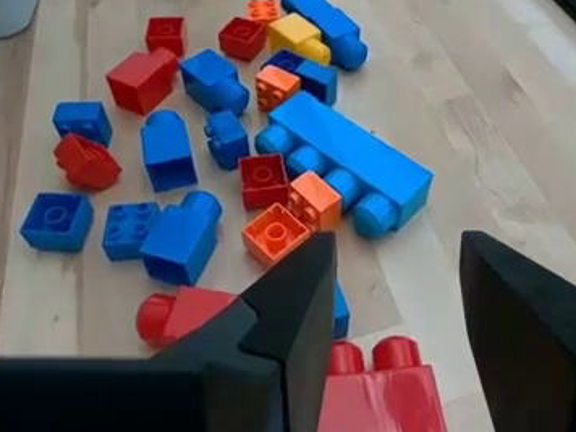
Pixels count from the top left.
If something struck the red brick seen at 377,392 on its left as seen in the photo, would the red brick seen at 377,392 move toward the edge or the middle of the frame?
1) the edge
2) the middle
1)
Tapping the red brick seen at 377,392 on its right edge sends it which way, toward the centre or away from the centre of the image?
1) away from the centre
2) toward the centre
2)
